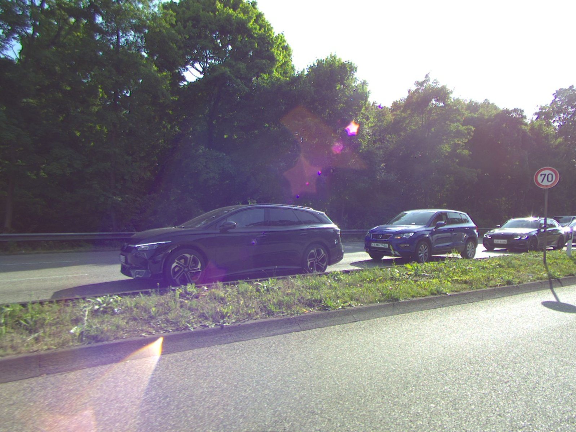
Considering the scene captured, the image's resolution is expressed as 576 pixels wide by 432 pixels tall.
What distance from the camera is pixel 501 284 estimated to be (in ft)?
25.9

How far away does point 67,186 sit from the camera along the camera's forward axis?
30103 mm

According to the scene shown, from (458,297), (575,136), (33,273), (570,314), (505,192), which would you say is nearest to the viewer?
(570,314)

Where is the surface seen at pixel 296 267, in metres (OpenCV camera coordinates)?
(0.17, 1.09, 7.80)

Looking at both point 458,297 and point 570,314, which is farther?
point 458,297

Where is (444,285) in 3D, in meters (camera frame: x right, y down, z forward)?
(3.15, 1.34, 7.27)

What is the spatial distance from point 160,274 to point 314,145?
63.2ft

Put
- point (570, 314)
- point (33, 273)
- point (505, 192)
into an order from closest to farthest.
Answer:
point (570, 314), point (33, 273), point (505, 192)

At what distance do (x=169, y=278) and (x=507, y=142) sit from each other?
4218 cm

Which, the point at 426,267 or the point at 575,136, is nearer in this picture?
the point at 426,267

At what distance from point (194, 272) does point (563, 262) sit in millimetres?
10546

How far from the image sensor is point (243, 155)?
23.4 m

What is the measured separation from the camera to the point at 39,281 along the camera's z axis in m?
6.80

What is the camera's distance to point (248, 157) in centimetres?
2341

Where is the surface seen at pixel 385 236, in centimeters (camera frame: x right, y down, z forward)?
(278, 57, 1024)

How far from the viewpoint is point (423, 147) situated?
1243 inches

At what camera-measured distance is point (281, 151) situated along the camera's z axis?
2216 cm

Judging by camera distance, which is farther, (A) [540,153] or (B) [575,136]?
(B) [575,136]

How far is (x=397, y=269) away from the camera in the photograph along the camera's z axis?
7.83 m

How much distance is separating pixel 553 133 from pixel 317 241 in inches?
2334

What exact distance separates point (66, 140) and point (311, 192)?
86.4 ft

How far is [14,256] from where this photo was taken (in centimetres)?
1155

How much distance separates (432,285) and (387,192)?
3459cm
